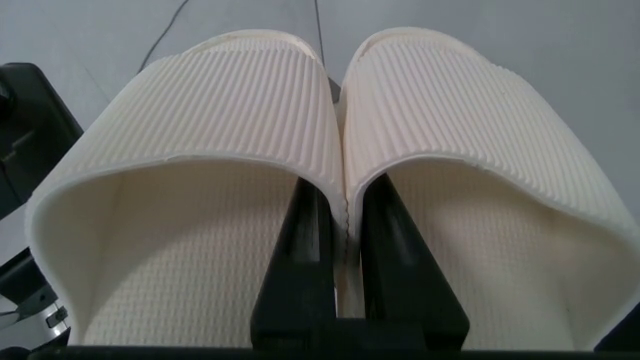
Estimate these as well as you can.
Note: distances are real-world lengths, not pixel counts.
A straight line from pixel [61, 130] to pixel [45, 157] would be 0.037m long.
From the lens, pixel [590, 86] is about 0.358m away.
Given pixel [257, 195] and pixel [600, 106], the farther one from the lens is pixel [600, 106].
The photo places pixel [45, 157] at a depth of 0.385m.
